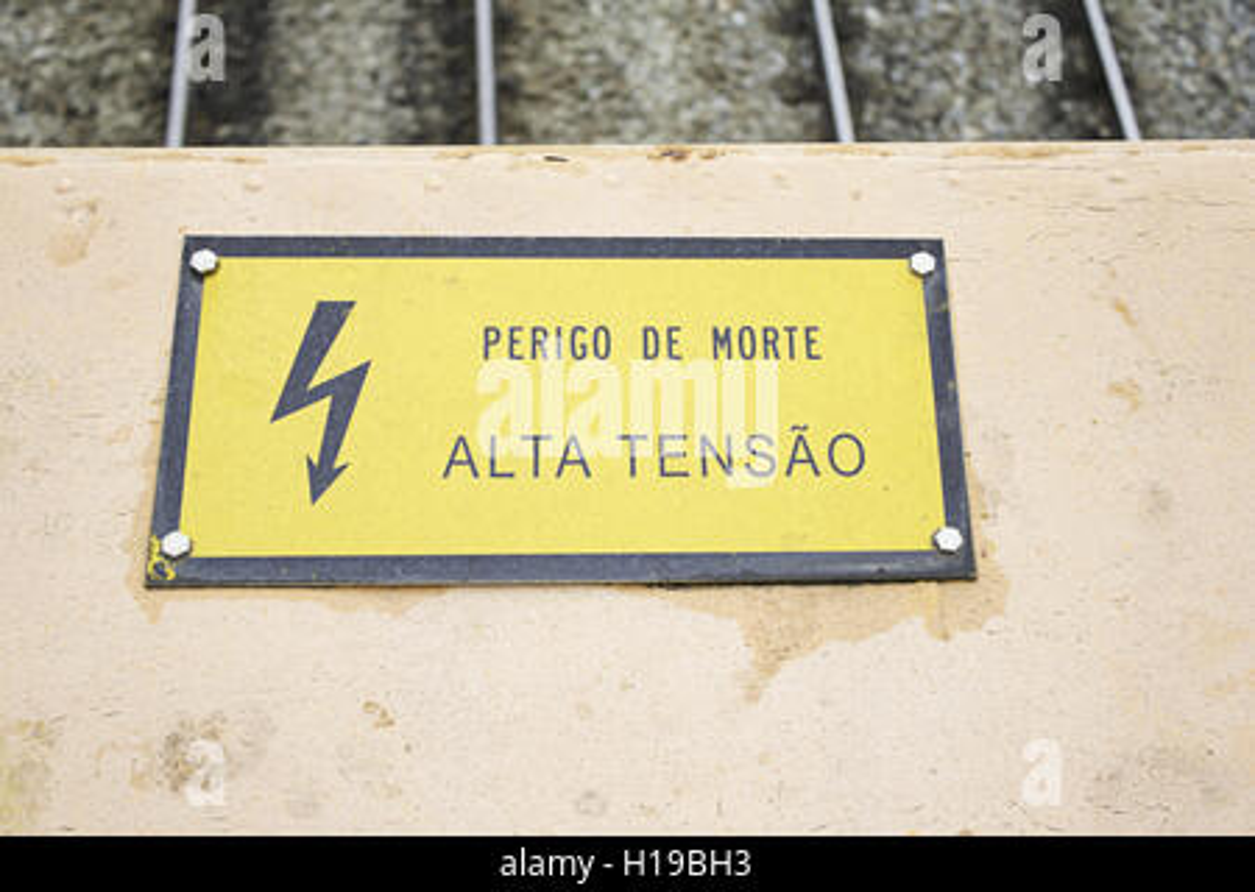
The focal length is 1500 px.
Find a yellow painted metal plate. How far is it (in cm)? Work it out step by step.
Position in the image: (561, 411)
Edges: (165, 422), (952, 411)
Apparent size = √((952 - 165)² + (422 - 411)²) = 787 px
Real size ≈ 39.5 cm
Distance from the camera = focal length · real size / apparent size = 1500 · 39.5 / 787 = 75.3 cm
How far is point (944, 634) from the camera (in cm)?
74.0
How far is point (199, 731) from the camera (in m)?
0.716
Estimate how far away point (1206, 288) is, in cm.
79.2
